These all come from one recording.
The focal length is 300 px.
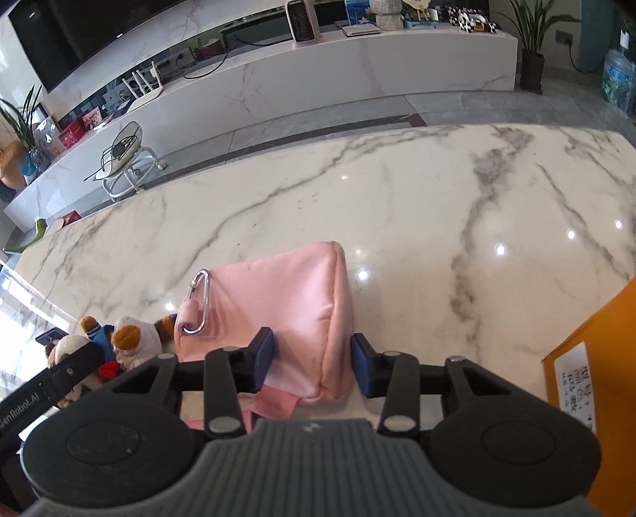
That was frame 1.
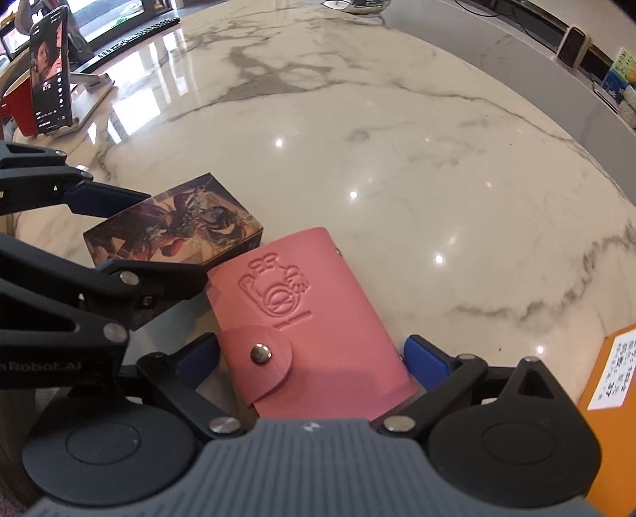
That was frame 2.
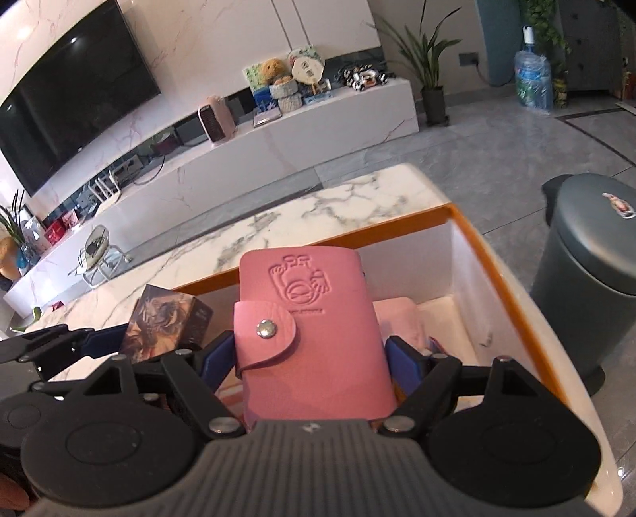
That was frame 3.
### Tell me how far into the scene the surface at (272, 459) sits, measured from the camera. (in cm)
4.6

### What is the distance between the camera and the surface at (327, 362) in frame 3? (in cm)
12.1

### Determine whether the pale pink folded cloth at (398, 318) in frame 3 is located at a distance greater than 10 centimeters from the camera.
yes

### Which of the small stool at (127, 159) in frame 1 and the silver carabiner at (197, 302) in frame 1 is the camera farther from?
small stool

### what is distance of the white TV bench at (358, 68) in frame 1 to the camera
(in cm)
102.7

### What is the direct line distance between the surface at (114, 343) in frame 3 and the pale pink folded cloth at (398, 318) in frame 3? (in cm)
22.1

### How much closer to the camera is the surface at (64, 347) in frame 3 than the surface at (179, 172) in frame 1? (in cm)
102.6

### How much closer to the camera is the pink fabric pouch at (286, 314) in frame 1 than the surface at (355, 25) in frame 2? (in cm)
20.3

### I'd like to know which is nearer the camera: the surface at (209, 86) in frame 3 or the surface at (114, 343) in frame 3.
surface at (114, 343) in frame 3

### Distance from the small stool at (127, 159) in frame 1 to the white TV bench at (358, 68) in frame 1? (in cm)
105.3

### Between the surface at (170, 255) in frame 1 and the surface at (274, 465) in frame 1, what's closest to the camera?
surface at (274, 465) in frame 1

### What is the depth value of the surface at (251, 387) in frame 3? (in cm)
11.5

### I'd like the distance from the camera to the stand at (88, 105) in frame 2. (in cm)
25.2

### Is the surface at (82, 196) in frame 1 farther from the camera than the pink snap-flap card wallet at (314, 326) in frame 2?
yes

